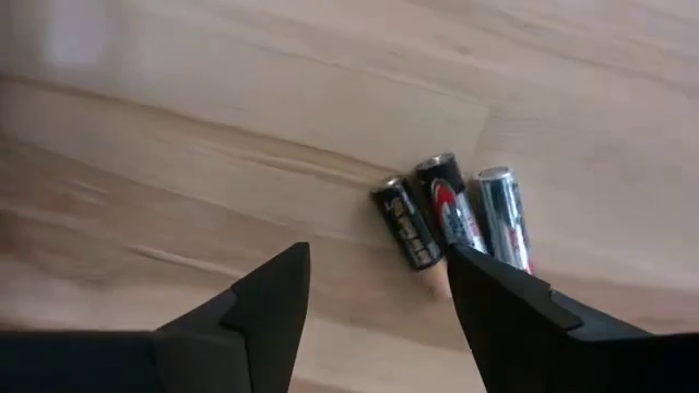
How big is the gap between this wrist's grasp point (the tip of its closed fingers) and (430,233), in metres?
0.029

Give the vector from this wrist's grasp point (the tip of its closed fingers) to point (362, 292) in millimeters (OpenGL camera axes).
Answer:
(-6, -20, -38)

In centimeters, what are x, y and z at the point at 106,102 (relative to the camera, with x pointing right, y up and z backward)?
(-8.9, 3.5, -12.7)

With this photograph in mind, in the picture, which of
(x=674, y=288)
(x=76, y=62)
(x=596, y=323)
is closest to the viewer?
(x=596, y=323)

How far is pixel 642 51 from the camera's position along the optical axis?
124 millimetres

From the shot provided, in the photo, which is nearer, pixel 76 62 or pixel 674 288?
pixel 76 62

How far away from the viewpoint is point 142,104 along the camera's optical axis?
0.128 m

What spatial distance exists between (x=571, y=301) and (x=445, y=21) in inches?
3.83

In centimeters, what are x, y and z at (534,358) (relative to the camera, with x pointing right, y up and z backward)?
(3.4, -3.0, -6.5)

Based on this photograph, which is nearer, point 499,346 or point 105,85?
point 499,346

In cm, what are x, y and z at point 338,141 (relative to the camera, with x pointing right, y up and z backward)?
(-0.5, 2.2, -13.2)

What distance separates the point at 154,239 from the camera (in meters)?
0.141

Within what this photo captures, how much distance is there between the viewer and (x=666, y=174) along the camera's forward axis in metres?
0.135

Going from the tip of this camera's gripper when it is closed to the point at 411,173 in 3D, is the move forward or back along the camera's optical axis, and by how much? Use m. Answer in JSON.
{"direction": "forward", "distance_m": 0.025}

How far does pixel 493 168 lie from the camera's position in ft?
0.439

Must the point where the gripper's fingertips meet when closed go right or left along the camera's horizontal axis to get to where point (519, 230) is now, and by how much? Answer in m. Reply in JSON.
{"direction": "right", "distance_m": 0.050}

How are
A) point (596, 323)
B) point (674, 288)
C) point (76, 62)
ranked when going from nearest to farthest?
point (596, 323) < point (76, 62) < point (674, 288)

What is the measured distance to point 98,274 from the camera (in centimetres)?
14.5

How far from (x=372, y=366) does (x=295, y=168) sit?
0.094 meters

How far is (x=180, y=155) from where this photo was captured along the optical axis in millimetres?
133

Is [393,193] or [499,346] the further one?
[393,193]

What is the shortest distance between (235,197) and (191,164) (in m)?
0.020

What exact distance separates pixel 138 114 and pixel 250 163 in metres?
0.044

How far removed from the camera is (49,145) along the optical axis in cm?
13.1

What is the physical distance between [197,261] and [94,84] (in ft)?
0.246

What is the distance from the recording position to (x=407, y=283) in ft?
0.482
